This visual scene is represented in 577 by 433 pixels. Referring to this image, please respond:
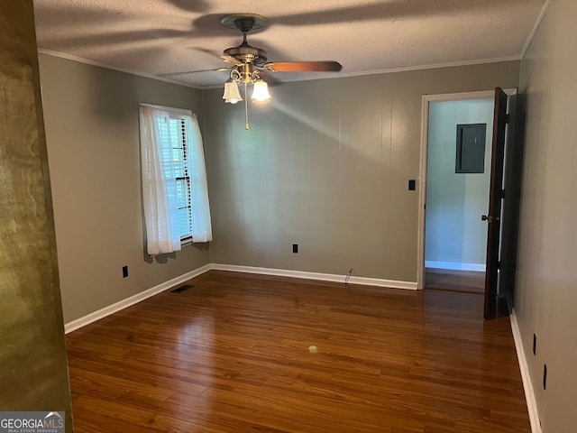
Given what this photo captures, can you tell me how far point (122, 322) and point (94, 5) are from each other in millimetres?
2554

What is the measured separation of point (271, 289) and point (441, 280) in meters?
1.93

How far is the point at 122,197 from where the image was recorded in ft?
13.4

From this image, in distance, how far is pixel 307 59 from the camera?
3.76 m

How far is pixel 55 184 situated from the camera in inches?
135

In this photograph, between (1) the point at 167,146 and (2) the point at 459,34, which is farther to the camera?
(1) the point at 167,146

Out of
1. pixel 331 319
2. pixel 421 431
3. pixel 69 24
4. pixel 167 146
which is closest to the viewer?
pixel 421 431

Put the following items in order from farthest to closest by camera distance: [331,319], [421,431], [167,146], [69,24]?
1. [167,146]
2. [331,319]
3. [69,24]
4. [421,431]

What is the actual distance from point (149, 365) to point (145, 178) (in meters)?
1.96

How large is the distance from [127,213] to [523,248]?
11.3ft

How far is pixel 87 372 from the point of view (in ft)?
9.50

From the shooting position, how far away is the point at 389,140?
4.39m

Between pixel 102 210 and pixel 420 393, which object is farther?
pixel 102 210

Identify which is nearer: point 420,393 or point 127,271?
point 420,393

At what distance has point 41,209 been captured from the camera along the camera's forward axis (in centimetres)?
103

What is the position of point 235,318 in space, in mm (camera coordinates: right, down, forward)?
(-472, 916, 3822)

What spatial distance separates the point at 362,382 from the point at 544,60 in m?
2.21

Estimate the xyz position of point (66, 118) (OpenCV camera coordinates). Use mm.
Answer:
(-1817, -800, 3492)

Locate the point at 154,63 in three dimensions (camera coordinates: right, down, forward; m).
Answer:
(-1.20, -1.37, 3.83)

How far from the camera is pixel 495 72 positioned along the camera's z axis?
13.0 ft

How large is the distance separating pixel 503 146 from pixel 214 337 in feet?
9.44

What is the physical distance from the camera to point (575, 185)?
161 centimetres

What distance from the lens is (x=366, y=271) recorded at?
4.74m
